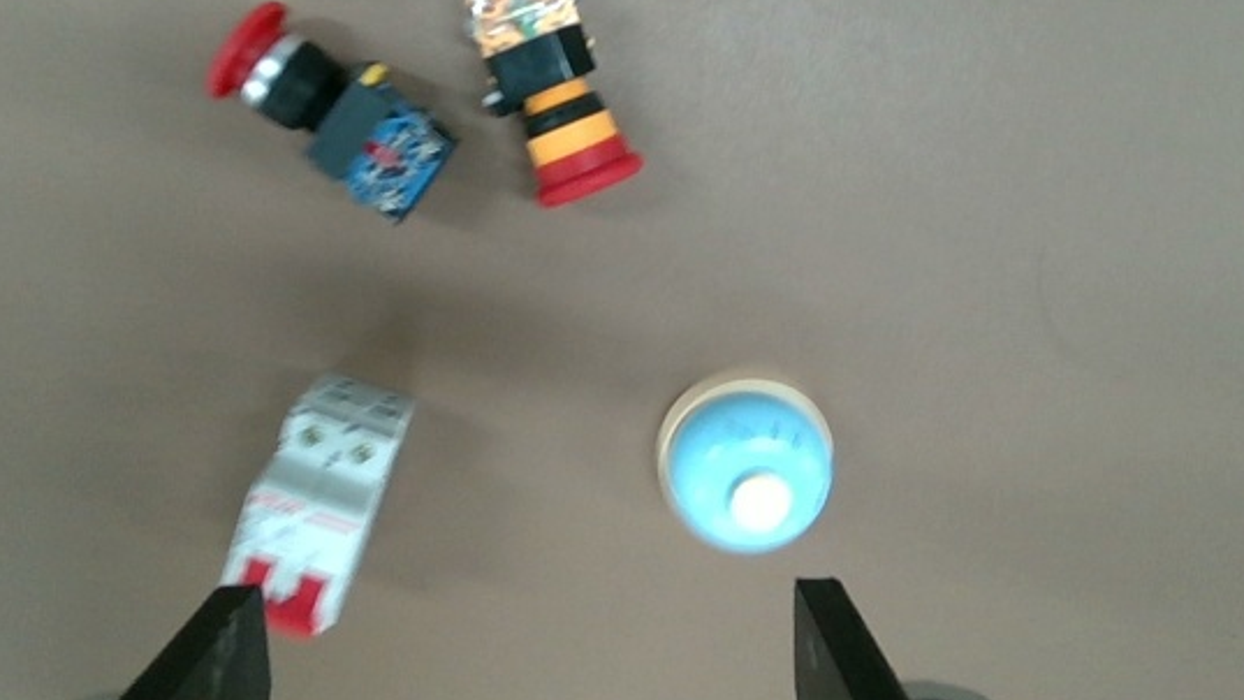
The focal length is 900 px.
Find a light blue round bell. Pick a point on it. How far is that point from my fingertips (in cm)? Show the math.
Where the fingertips would meet: pixel (529, 596), depth ≈ 16.4 cm
Light blue round bell: pixel (747, 441), depth ≈ 30.9 cm
Forward = object depth - fingertip depth = 30.9 - 16.4 = 14.5 cm
Right of the fingertips ≈ 6.5 cm
Down from the fingertips ≈ -0.1 cm
Total distance = √(forward² + right² + down²) = √(14.5² + 6.5² + (-0.1)²) = 15.9 cm
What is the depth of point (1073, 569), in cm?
35.9
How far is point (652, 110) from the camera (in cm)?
31.6
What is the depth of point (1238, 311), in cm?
33.5
